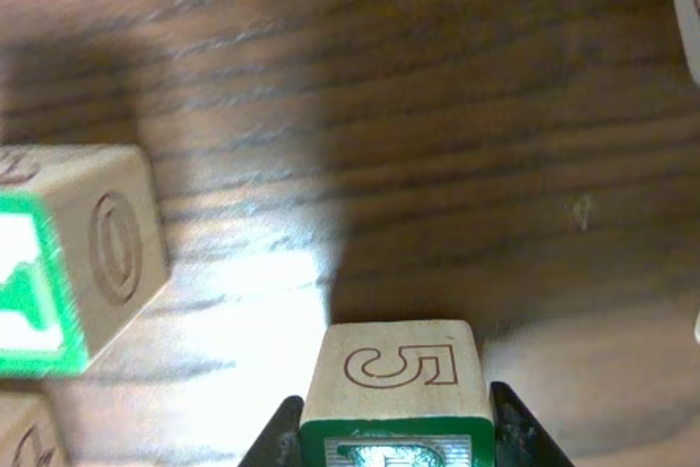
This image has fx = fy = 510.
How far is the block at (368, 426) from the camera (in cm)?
7.7
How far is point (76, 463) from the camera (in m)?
0.129
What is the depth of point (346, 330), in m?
0.102
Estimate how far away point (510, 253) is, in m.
0.101
